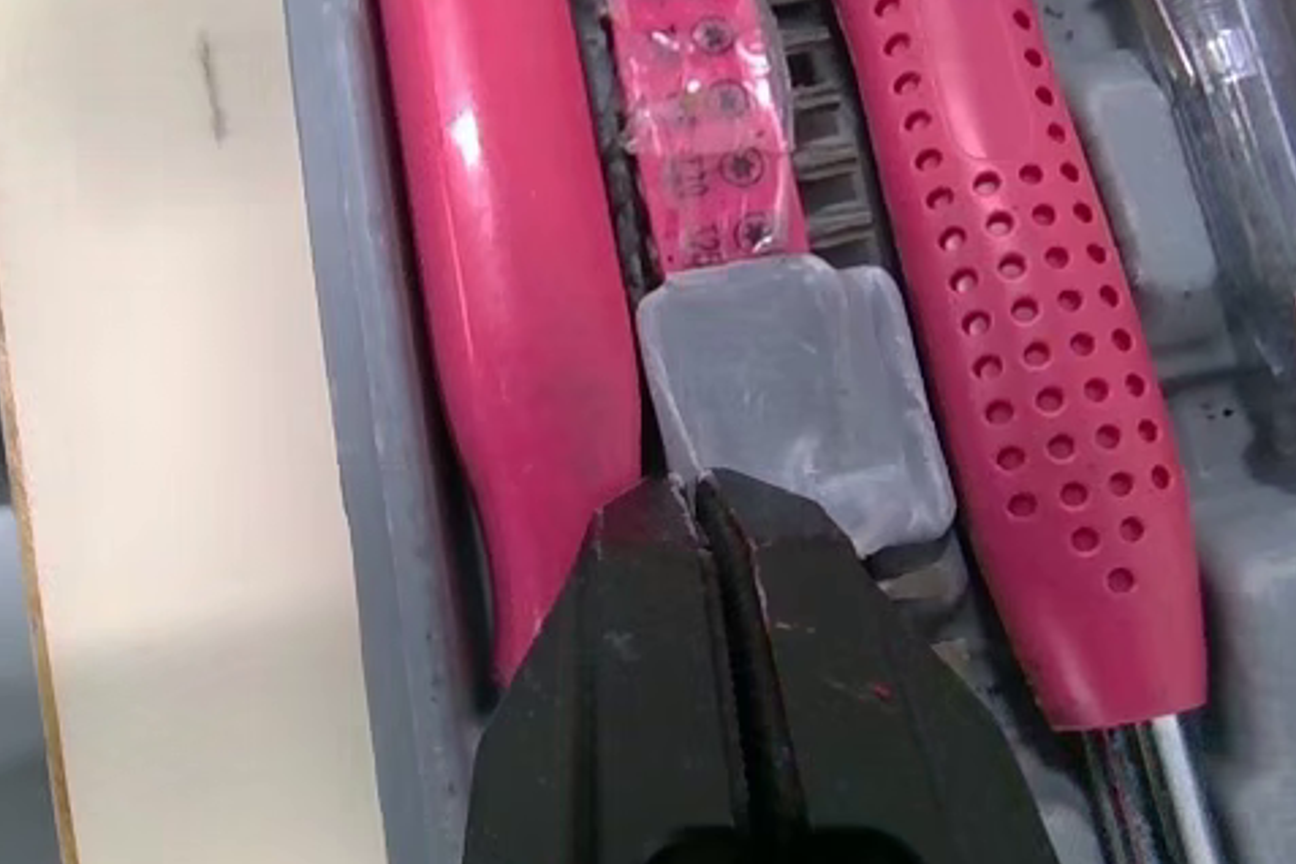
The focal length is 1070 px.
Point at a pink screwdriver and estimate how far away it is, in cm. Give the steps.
Position in the image: (1028, 327)
Opposite edges: (953, 473), (1166, 415)
Size in pixels = sqrt((1166 - 953)**2 + (473 - 415)**2) = 221 px
Physical size ~ 2.1 cm
Depth = focal length * physical size / size in pixels = 1070 * 2.1 / 221 = 10.2 cm
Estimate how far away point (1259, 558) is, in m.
0.102
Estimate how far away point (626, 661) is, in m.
0.066
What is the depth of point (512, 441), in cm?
10.2
